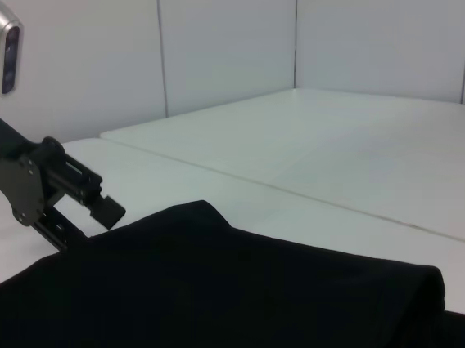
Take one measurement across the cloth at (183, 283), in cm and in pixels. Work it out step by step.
Physical span ≈ 32.1 cm
Edge pixels: (2, 283), (443, 283)
Apparent span = 443 - 2 = 441 px
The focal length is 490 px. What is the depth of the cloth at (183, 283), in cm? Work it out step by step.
Distance from the camera = focal length × physical span / apparent span = 490 × 32.1 / 441 = 35.7 cm
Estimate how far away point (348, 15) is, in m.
1.09
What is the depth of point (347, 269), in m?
0.37
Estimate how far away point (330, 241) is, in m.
0.45
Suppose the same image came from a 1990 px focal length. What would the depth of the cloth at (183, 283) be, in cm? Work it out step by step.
Distance from the camera = focal length × physical span / apparent span = 1990 × 32.1 / 441 = 144.9 cm
